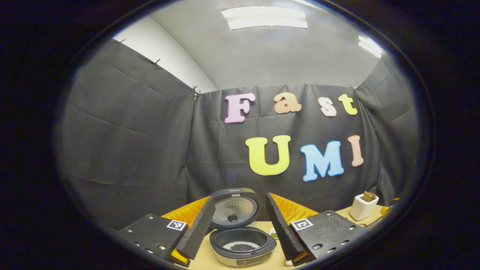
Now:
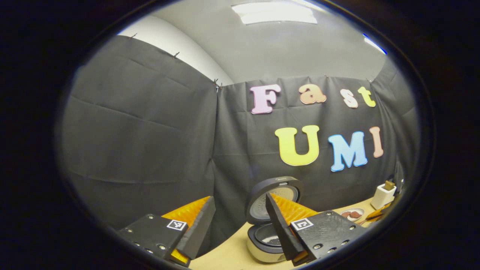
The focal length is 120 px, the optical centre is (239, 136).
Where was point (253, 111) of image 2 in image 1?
[226, 120]
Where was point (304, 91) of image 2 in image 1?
[279, 100]
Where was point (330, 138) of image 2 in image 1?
[302, 148]
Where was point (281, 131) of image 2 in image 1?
[251, 140]
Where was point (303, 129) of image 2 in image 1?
[274, 139]
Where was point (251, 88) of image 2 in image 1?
[226, 97]
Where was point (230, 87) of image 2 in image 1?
[207, 95]
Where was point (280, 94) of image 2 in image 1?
[254, 103]
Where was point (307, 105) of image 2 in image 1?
[281, 114]
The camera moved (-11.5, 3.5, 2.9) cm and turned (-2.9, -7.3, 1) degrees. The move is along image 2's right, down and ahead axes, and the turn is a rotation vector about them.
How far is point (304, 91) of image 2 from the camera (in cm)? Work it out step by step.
In image 1: (279, 100)
Lens distortion: too large to triangulate
Depth by eye: about 96.2 cm
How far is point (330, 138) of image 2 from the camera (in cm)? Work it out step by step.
In image 1: (302, 148)
Lens distortion: too large to triangulate
Depth by eye: about 74.9 cm
